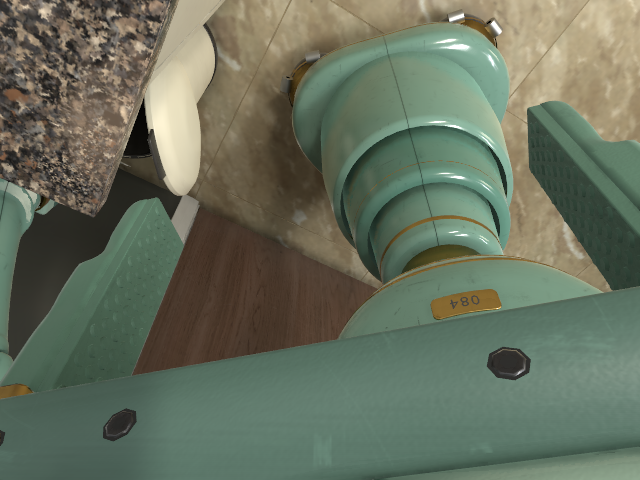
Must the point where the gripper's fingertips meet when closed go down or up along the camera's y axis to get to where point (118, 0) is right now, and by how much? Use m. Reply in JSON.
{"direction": "up", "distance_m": 0.145}

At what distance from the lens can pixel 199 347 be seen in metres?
1.124

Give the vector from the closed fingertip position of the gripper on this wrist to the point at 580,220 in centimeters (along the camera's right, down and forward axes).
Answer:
(5.3, 1.3, -4.0)

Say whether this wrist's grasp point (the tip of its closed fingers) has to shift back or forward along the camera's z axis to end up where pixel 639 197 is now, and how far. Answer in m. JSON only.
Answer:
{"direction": "back", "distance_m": 0.059}

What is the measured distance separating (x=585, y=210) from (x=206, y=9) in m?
0.919

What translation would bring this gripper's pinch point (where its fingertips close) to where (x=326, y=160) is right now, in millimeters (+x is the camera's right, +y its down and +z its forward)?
(7, -132, 779)

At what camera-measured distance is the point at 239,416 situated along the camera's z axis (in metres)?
0.062

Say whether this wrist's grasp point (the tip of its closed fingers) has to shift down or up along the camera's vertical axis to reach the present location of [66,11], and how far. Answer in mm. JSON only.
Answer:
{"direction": "up", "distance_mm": 140}

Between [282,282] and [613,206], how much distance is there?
1.364 m

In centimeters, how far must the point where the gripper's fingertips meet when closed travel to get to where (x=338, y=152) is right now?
72.9

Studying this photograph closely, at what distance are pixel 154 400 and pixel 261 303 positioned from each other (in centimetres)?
128.1

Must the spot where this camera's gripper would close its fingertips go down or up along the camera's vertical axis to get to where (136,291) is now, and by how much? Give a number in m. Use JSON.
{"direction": "down", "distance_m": 0.031}

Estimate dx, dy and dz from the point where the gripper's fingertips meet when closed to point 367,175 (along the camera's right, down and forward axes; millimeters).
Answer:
(69, -84, 633)

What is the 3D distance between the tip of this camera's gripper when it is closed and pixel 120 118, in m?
0.295

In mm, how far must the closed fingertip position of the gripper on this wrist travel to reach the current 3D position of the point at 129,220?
63

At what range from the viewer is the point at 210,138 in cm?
137.8

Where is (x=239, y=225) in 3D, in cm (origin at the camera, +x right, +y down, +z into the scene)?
(-25.1, -4.5, 154.7)

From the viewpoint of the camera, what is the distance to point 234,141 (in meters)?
1.382

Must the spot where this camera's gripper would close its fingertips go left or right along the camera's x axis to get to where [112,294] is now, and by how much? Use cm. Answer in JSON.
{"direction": "left", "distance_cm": 5.7}

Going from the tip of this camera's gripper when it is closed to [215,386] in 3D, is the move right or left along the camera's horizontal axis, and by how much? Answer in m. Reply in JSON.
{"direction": "left", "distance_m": 0.020}
